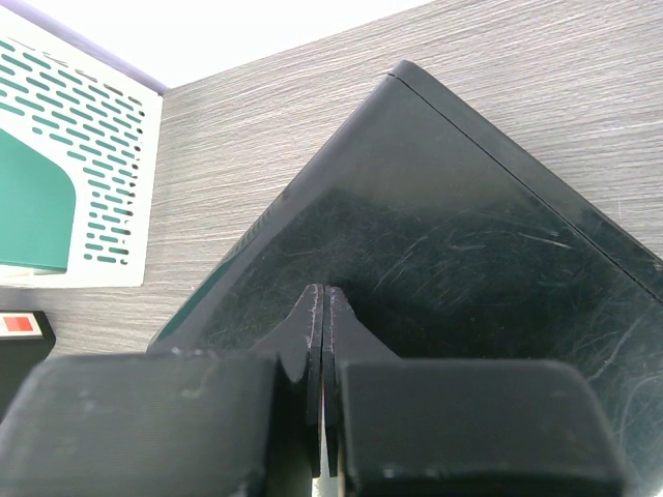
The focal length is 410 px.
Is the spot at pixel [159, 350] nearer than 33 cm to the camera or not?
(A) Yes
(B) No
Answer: (A) Yes
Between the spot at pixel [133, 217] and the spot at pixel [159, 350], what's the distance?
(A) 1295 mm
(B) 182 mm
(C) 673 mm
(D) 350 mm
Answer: (D) 350 mm
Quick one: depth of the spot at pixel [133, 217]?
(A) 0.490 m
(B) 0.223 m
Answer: (A) 0.490 m
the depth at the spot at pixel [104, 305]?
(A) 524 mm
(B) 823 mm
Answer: (A) 524 mm
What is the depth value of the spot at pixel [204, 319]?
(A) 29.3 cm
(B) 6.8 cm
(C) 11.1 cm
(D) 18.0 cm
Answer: (D) 18.0 cm
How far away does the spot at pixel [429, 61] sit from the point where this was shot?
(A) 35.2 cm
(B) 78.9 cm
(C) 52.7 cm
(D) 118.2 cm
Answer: (A) 35.2 cm
